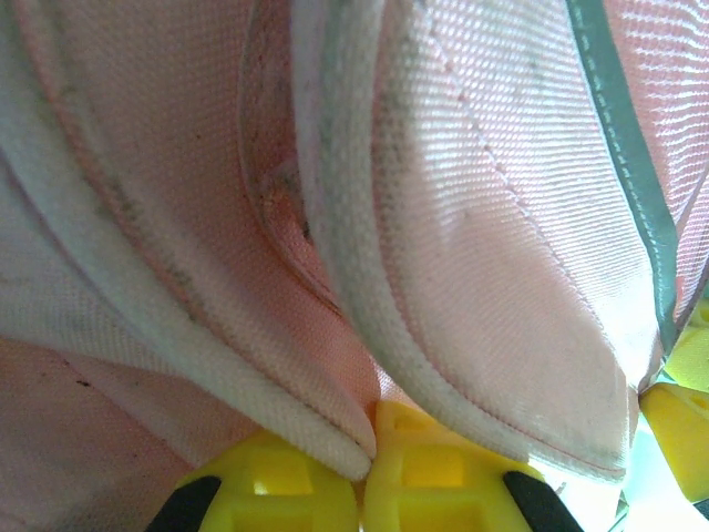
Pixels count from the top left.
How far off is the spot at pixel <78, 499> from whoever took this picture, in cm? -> About 7.3 cm
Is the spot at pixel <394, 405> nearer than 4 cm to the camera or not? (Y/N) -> N
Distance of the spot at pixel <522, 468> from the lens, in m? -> About 0.065 m
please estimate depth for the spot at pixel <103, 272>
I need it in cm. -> About 5.5 cm
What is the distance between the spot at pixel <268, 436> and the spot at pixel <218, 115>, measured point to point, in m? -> About 0.053 m
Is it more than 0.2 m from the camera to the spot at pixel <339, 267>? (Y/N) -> N
